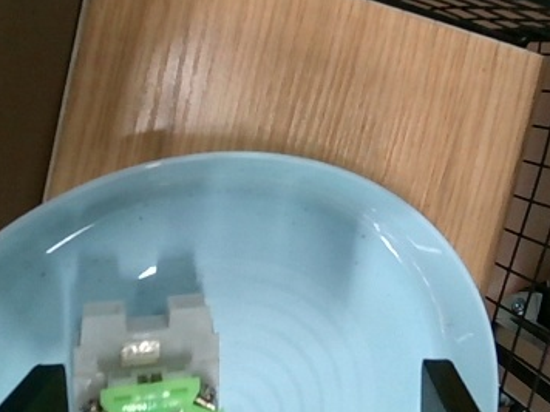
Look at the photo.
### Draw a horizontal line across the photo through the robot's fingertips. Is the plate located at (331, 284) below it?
no

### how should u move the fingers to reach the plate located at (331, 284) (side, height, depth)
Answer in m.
0.025 m right, 0.016 m up, 0.030 m forward

